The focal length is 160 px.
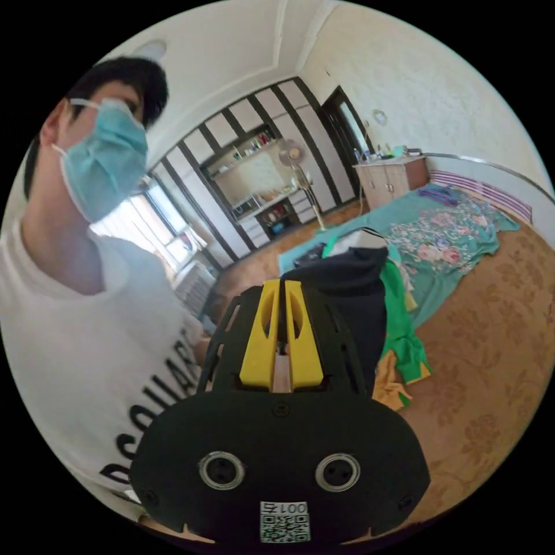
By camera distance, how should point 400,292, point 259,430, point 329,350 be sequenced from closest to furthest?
point 259,430, point 329,350, point 400,292

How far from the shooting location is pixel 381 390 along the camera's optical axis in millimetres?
497

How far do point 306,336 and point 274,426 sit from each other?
1.72 inches

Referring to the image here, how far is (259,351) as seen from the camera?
70 millimetres

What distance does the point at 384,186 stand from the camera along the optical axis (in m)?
1.894

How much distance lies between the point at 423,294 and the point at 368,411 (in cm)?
100.4

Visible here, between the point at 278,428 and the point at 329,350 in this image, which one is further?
the point at 329,350

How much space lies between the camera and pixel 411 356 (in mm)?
515

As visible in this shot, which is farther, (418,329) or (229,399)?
(418,329)

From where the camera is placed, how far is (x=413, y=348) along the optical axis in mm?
532

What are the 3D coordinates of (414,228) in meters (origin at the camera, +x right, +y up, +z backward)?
(1.222, 0.501, -1.125)

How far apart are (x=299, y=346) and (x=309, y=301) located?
0.031m

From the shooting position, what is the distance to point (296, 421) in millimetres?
41

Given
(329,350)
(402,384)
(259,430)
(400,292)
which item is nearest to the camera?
(259,430)

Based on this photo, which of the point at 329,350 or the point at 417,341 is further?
the point at 417,341

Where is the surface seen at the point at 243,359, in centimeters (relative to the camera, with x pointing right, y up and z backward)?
(-1.6, -3.3, -6.6)

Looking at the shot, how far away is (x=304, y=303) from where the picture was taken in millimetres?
96

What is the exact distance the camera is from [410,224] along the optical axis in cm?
120.1

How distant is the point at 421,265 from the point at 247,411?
1.226m

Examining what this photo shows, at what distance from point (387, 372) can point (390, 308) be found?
0.277 metres

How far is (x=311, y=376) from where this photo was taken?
6.0cm

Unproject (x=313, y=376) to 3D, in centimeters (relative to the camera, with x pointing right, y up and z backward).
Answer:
(1.4, -3.8, -6.0)

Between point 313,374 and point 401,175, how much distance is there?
2.460 metres
